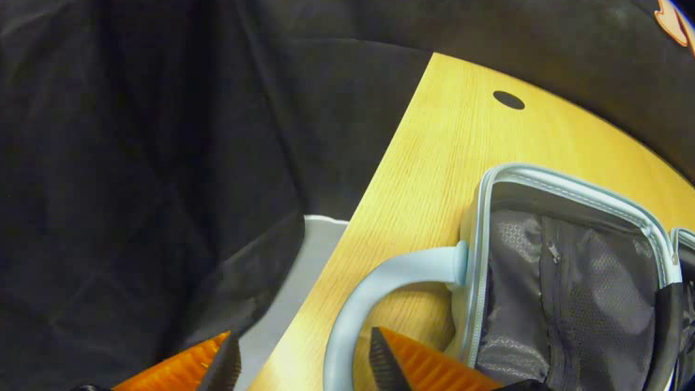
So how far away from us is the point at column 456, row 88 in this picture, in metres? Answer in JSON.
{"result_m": 0.414}

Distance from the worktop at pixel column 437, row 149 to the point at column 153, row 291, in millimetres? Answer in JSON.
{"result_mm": 546}

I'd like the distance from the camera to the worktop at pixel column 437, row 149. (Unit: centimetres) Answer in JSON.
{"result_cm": 30.8}

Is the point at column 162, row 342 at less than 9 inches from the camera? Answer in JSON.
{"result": false}

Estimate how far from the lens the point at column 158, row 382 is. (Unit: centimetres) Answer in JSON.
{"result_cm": 6.5}

